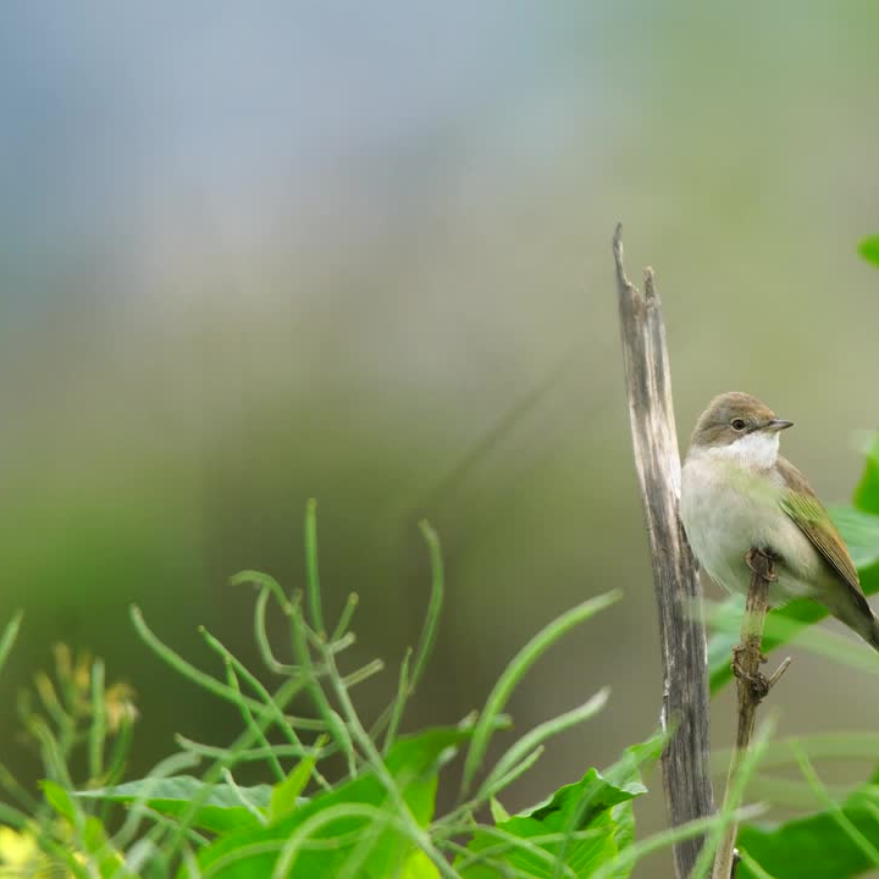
In this picture, how far from the camera is the thin dry stem seen at (747, 690), in inches? A rough figure will do. Don't use digits.
Thirty-three inches

